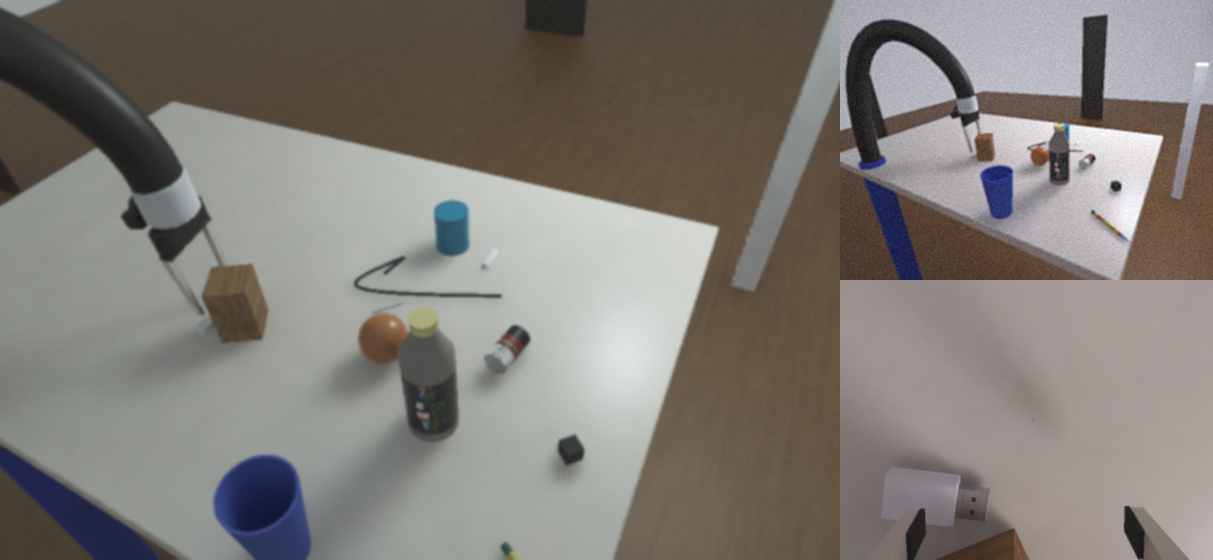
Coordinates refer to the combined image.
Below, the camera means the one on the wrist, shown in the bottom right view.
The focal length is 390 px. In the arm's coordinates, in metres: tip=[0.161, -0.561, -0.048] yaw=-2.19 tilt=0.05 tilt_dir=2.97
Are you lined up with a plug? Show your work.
Plug: pixel (932, 496)
Spot straight below the gripper: (1022, 485)
Error right in the picture ≈ -0.034 m
Error up in the picture ≈ 0.001 m
Picture right, in the arm's axes = (cos(yaw), sin(yaw)) = (cos(-2.19), sin(-2.19)) = (-0.580, -0.814)
Picture up, in the arm's axes = (-sin(yaw), cos(yaw)) = (0.814, -0.580)
Move = error right × picture right + error up × picture up = -0.034 × (-0.580, -0.814) + 0.001 × (0.814, -0.580) = (0.021, 0.027) m
New position = tip + move = (0.161, -0.561) + (0.021, 0.027) = (0.182, -0.534) m
Length of the move = √(0.021² + 0.027²) = 0.034 m
Lined up (within 0.02 m)? 0.034 ≥ 0.02, so no
